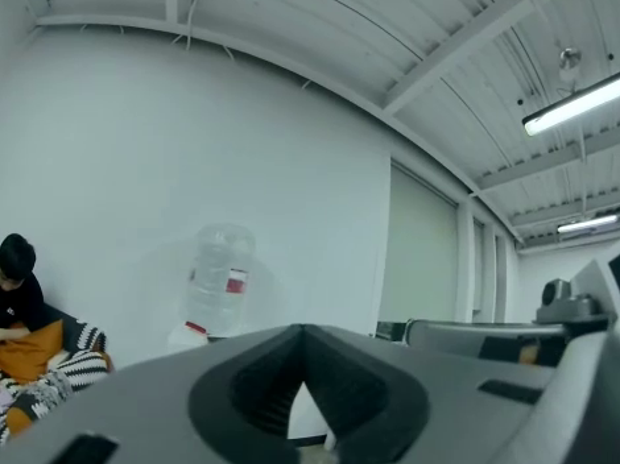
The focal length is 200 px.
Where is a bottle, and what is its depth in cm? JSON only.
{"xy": [224, 245], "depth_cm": 77.0}
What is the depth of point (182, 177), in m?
1.007
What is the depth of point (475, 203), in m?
2.406
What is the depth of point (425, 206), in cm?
207.7
